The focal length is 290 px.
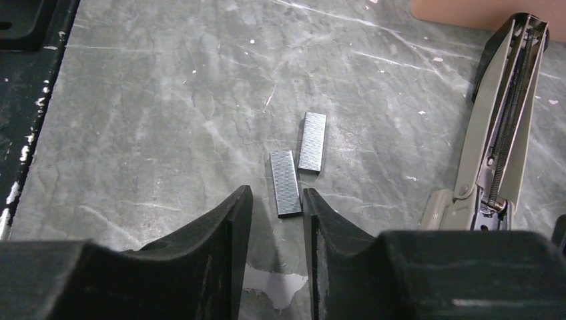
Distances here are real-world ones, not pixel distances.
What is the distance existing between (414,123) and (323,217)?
0.372ft

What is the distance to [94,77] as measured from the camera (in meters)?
0.17

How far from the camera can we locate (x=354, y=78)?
0.624 feet

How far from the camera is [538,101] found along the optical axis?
0.20 meters

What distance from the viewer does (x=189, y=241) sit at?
0.08 metres

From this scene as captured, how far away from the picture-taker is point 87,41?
184 millimetres

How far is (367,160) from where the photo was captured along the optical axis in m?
0.17

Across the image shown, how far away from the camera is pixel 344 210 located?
0.511 ft

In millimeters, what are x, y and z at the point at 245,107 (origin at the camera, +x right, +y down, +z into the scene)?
(-26, -31, 175)

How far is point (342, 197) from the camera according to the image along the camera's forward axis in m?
0.16

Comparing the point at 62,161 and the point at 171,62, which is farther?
the point at 171,62

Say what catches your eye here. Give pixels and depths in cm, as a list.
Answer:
- marbled table [133,120]: 16.6 cm
- staples [286,182]: 15.1 cm

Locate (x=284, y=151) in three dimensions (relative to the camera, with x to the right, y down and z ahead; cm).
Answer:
(-0.2, -0.4, 16.5)

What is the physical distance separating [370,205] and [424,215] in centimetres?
3.0

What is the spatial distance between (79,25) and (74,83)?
0.156ft

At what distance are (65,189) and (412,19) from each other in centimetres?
25.0

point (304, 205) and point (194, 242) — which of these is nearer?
point (194, 242)
